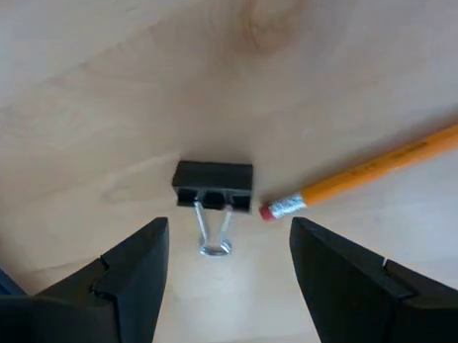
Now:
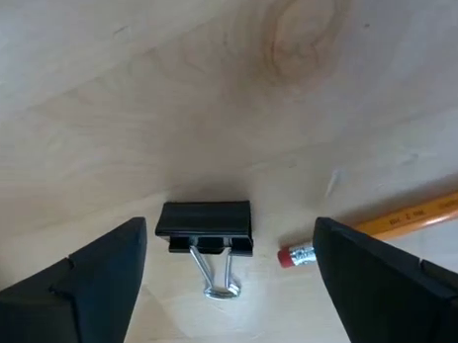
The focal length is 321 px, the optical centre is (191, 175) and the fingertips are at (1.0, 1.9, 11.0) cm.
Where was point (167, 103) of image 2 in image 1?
[166, 73]
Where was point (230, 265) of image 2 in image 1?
[227, 222]
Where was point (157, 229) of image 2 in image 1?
[173, 183]
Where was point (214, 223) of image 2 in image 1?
[218, 180]
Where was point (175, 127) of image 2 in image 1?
[172, 95]
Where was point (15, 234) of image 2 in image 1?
[24, 202]
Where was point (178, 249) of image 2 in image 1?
[185, 202]
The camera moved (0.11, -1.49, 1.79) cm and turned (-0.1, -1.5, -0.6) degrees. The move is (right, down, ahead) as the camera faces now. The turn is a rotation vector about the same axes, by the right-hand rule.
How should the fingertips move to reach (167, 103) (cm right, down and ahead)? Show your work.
Same point in image 1: (166, 73)
Lens distortion: small
Corrected for the turn = (166, 73) rotated by (0.1, 1.5, 0.6) degrees = (175, 72)
Parallax in y = 72 - 103 = -31 px
Pixels from centre = 72 - 175 = -103 px
Depth = (focal length × move down - pixels from centre × move ahead) / parallax = (321 × (-1.49) - (-103) × 1.79) / (-31) = (-478.29 - (-184.37)) / (-31) = -293.92 / (-31) = 9.5 cm
Right of the camera = (x - centre x) × depth / focal length = (167 - 191) × 9.5 / 321 = -0.7 cm
Down from the camera = (y - centre y) × depth / focal length = (103 - 175) × 9.5 / 321 = -2.1 cm
Offset = (right, down, depth) - fingertips = (-0.7, -2.1, 9.5) - (1.0, 1.9, 11.0) = (-1.7, -4.0, -1.5) cm
Would closing now pinch that exact spot? no
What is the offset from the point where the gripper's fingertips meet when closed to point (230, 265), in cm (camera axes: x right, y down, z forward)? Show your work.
Same point in image 1: (227, 222)
Lens distortion: small
Corrected for the turn = (227, 222) rotated by (0.1, 1.5, 0.6) degrees = (235, 222)
Parallax in y = 222 - 265 = -43 px
Pixels from centre = 222 - 175 = 47 px
Depth = (focal length × move down - pixels from centre × move ahead) / parallax = (321 × (-1.49) - 47 × 1.79) / (-43) = (-478.29 - 84.13) / (-43) = -562.42 / (-43) = 13.1 cm
Right of the camera = (x - centre x) × depth / focal length = (230 - 191) × 13.1 / 321 = 1.6 cm
Down from the camera = (y - centre y) × depth / focal length = (265 - 175) × 13.1 / 321 = 3.7 cm
Offset = (right, down, depth) - fingertips = (1.6, 3.7, 13.1) - (1.0, 1.9, 11.0) = (0.6, 1.8, 2.1) cm
Would closing now pinch that exact spot? no
